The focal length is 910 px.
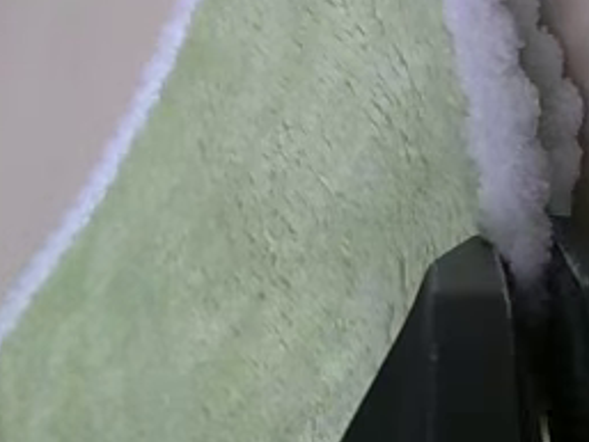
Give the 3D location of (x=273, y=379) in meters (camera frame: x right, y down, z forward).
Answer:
(-0.003, 0.023, 0.137)

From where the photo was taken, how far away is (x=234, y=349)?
0.147 meters

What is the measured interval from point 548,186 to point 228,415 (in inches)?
3.04

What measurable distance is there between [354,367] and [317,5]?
5.0 cm

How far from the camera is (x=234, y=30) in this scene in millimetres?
149

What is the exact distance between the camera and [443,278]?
0.077 metres

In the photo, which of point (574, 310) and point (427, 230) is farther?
point (427, 230)

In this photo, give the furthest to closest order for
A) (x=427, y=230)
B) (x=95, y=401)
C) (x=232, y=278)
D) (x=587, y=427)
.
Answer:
1. (x=95, y=401)
2. (x=232, y=278)
3. (x=427, y=230)
4. (x=587, y=427)

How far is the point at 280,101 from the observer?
0.447ft

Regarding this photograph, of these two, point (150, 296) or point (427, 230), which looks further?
point (150, 296)

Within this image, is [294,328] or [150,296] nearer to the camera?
[294,328]

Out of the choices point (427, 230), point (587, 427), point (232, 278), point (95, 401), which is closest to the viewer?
point (587, 427)

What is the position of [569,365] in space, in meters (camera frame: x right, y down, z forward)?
(0.022, 0.011, 0.069)

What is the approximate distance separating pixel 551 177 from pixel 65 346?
15.5 cm

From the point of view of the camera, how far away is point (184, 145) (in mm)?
167

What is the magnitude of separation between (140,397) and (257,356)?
0.046 meters

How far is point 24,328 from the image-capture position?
0.814 ft

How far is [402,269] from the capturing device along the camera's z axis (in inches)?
4.37

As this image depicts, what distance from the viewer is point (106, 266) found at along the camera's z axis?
199 mm

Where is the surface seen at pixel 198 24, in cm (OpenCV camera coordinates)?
(-1.6, -3.4, 16.1)

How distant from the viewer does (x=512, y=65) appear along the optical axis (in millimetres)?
92
